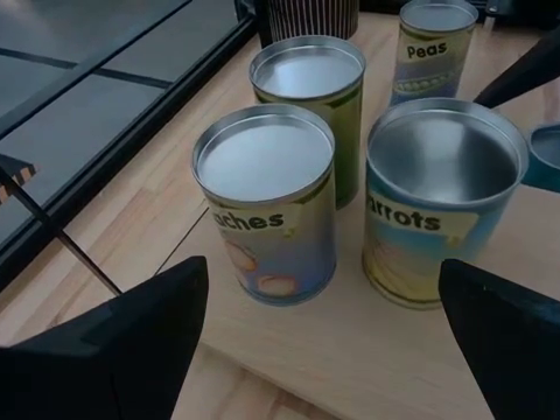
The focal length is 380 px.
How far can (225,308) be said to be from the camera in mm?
239

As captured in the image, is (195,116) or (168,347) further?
(195,116)

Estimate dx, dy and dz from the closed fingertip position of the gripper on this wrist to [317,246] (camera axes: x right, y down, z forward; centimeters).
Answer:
(0.4, -0.1, 8.8)

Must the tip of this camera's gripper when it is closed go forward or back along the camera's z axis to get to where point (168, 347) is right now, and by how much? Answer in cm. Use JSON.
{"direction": "back", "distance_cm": 2.8}

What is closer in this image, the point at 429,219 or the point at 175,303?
the point at 175,303

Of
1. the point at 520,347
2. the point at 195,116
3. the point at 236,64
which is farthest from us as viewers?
the point at 236,64

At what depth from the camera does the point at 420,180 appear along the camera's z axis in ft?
0.516

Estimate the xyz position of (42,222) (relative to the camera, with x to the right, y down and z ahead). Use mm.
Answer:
(-210, 11, 343)

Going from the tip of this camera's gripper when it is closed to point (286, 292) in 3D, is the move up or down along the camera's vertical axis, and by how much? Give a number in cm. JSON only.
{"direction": "down", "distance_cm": 2.8}

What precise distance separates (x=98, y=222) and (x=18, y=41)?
3427 mm

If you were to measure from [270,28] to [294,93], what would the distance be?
36.7cm

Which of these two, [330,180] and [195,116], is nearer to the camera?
[330,180]

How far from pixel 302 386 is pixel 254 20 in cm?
50.5

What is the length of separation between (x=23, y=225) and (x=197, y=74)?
0.260m

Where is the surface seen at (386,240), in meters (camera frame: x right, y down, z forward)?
(0.053, 0.015, 0.185)

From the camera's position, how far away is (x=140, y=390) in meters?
0.070

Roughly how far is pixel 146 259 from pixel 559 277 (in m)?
0.303

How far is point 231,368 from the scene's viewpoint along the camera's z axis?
10.14 inches

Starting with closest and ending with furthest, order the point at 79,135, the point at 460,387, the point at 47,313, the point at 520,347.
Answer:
the point at 520,347, the point at 460,387, the point at 47,313, the point at 79,135

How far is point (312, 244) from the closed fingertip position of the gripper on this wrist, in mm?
83

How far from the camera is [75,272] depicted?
12.79 inches

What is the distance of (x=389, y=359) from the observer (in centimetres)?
20.6

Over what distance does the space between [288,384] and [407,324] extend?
0.077 metres

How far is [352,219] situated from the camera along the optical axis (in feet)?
0.884

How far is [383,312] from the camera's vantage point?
224 mm

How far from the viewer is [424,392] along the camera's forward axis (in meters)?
0.193

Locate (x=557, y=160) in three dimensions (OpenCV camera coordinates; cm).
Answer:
(23.4, -4.2, 30.5)
